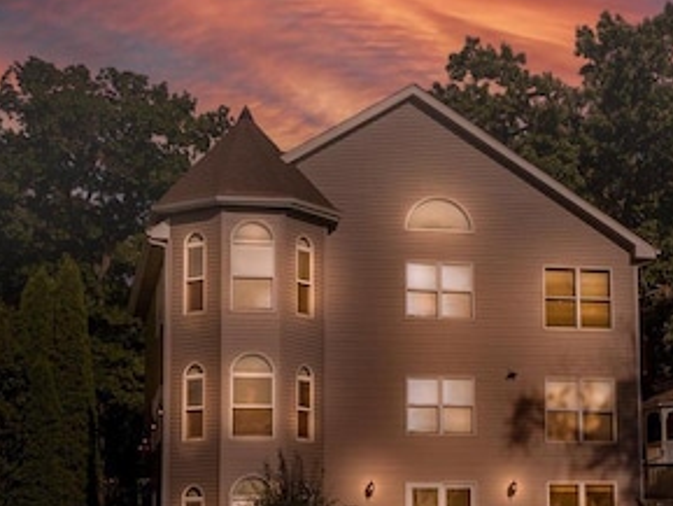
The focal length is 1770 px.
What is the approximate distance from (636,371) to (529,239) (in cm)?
433

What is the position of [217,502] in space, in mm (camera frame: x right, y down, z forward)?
(-2600, 5467, 39092)

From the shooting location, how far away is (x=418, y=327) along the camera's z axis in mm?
42755

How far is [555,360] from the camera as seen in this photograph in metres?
43.7

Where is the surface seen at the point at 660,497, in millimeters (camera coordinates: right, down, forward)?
(8299, 6275, 45126)

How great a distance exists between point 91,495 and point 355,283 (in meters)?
11.3

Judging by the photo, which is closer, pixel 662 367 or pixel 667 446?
pixel 667 446

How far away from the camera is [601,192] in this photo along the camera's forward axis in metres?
59.6

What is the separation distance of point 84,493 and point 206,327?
4.66m

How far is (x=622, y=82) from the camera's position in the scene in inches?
2337

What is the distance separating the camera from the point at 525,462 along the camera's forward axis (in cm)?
4299

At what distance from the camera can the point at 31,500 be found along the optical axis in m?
39.7

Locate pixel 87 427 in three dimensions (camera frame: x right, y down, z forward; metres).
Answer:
(-5.76, 4.05, 41.44)

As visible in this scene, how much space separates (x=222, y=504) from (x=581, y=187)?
22.9m

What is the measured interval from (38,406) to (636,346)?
583 inches

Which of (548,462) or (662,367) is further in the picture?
(662,367)

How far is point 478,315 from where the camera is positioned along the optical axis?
43.3 m

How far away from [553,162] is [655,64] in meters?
5.04

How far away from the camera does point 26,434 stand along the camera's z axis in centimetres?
4044

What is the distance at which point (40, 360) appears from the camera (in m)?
41.3
